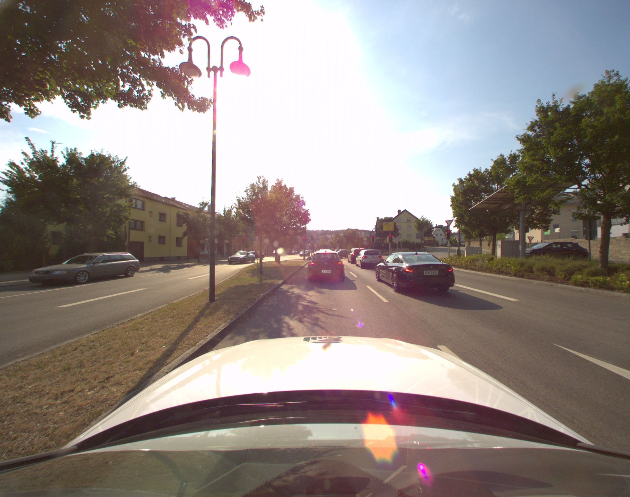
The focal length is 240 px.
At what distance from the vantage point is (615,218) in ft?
32.5

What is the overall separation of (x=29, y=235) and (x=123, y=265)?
14.0m

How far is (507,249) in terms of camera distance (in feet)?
50.5

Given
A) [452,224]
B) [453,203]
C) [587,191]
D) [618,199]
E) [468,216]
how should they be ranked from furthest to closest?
[452,224] > [453,203] > [468,216] > [587,191] > [618,199]

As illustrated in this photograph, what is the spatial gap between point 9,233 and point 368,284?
27.0 meters

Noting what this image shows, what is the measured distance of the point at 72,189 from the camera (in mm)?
15013

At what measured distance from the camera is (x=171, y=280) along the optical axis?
1205cm

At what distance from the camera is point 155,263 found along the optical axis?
25.3 meters

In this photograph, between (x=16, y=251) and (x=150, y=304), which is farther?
(x=16, y=251)

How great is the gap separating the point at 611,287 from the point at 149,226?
34270 mm

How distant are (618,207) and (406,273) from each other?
30.1 feet

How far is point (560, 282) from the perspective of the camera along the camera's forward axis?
29.2 ft

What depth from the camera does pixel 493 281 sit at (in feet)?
34.0

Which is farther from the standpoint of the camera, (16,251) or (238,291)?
(16,251)

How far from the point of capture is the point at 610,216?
370 inches

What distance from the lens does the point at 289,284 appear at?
10394 mm

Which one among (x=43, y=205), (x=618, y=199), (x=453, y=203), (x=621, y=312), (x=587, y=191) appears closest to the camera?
(x=621, y=312)

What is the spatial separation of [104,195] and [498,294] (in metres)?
22.7

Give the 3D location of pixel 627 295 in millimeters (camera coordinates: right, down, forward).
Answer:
(8817, 1379, 6755)

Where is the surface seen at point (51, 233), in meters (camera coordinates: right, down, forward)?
(-24.34, -1.19, 21.40)

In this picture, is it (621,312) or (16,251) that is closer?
(621,312)

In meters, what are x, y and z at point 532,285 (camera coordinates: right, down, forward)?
(8.34, 1.47, 9.23)

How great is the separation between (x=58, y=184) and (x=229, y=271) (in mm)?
9998
